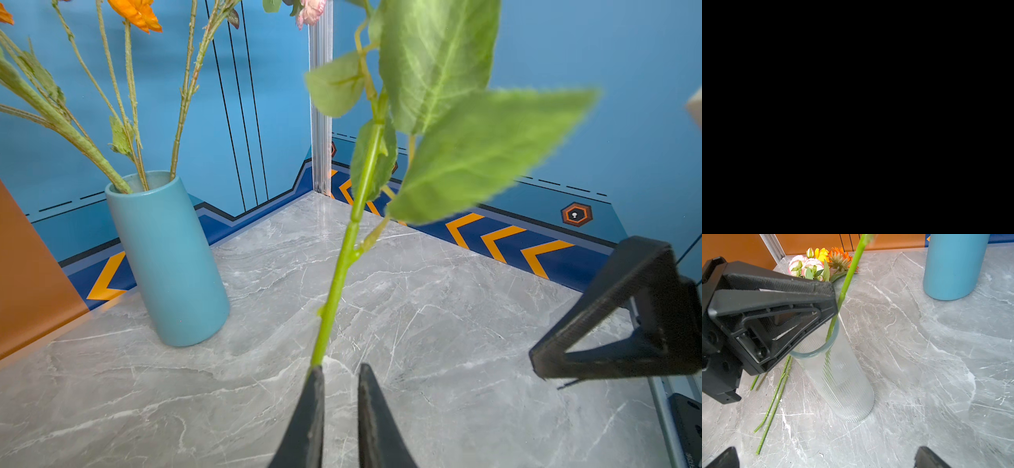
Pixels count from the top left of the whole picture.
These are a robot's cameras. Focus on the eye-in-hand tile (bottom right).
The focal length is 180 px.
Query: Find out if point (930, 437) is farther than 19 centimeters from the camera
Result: yes
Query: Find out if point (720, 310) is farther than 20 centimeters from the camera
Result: no
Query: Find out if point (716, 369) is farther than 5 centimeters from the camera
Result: yes
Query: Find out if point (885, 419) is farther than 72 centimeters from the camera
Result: no
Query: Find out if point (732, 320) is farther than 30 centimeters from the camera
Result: no
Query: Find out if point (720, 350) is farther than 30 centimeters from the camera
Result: no
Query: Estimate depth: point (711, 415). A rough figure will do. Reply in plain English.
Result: Depth: 40 centimeters.
